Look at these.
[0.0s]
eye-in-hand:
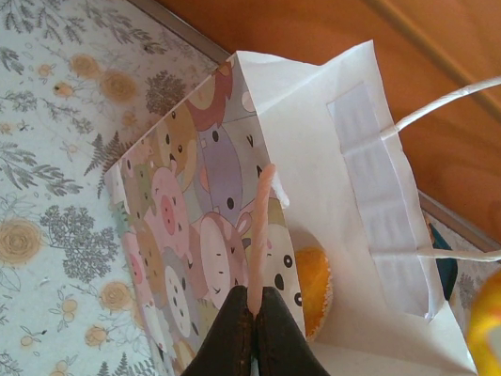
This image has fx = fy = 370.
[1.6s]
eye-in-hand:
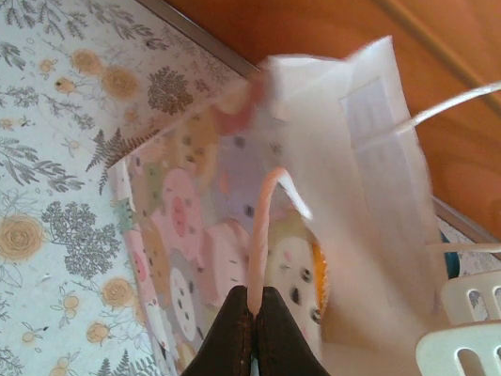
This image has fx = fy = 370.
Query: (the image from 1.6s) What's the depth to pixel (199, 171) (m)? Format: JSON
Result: {"answer_m": 0.223}
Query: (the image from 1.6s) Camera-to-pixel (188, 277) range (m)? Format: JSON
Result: {"answer_m": 0.251}
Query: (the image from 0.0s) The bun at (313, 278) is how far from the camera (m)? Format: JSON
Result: {"answer_m": 0.281}
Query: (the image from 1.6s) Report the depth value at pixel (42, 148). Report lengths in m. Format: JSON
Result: {"answer_m": 0.359}
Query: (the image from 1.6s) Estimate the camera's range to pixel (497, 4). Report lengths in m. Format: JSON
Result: {"answer_m": 0.367}
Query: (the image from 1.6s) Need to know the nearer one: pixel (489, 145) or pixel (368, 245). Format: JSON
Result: {"answer": "pixel (368, 245)"}
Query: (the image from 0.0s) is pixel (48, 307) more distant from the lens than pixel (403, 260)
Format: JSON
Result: {"answer": true}
